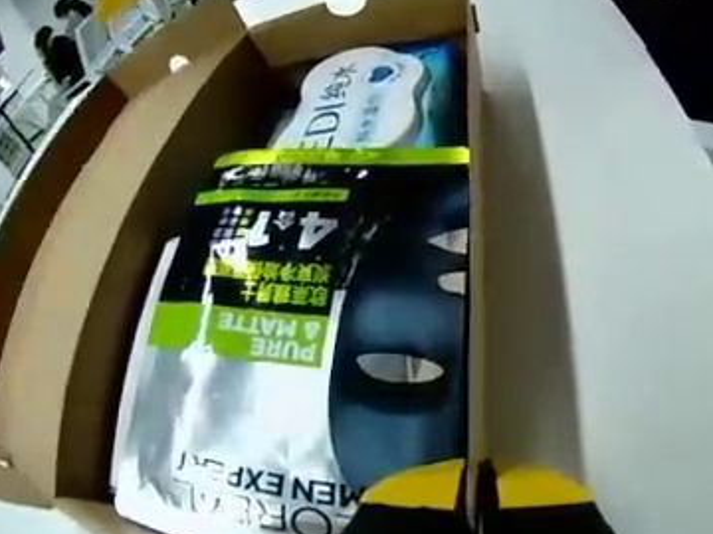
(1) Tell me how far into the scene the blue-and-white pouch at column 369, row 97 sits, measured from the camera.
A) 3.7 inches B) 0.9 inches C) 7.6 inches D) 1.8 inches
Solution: C) 7.6 inches
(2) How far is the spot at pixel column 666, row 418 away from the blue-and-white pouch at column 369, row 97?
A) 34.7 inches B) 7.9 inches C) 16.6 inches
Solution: B) 7.9 inches
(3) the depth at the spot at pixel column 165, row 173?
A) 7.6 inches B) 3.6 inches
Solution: A) 7.6 inches
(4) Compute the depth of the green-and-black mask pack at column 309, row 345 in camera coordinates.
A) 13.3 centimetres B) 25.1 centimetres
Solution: A) 13.3 centimetres
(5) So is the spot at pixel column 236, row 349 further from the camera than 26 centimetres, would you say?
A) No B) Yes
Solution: A) No
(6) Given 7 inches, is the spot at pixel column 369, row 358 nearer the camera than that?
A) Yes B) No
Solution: A) Yes
